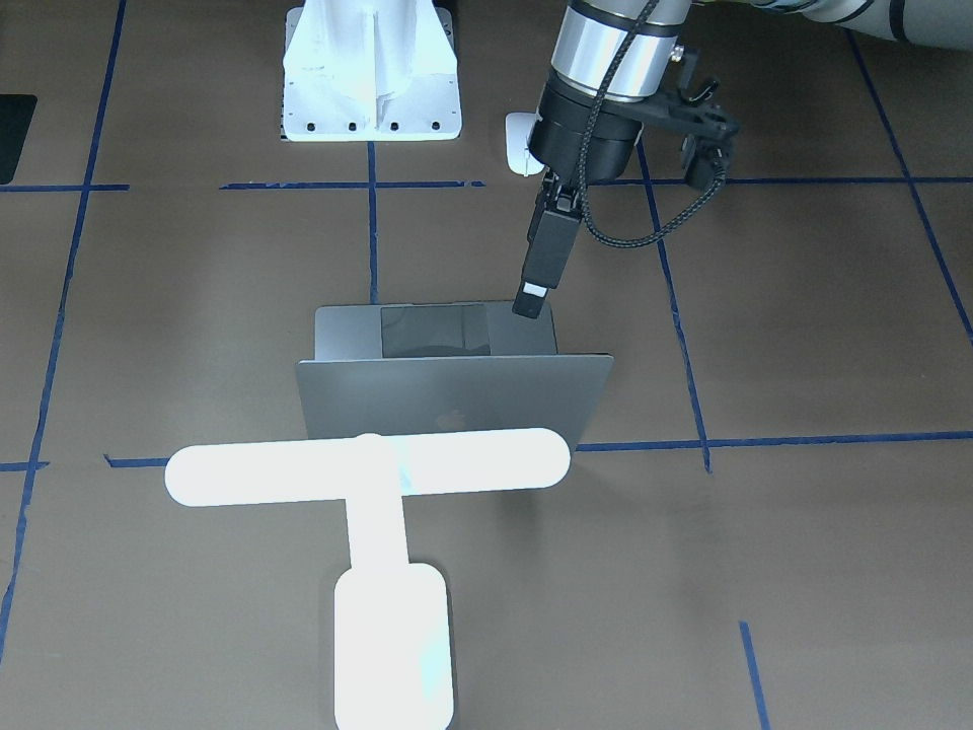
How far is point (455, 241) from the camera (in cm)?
96.5
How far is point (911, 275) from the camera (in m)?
0.971
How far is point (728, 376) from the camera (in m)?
0.896
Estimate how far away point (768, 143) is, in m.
1.065
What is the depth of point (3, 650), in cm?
73.0
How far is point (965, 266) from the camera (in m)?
0.987
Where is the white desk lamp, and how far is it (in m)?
(392, 662), 0.424 m
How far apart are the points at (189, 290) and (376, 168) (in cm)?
31.6
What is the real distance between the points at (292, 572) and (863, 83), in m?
1.148
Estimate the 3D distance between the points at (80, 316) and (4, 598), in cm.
34.3
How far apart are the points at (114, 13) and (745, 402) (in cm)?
111.1
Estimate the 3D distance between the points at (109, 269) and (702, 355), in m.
0.786
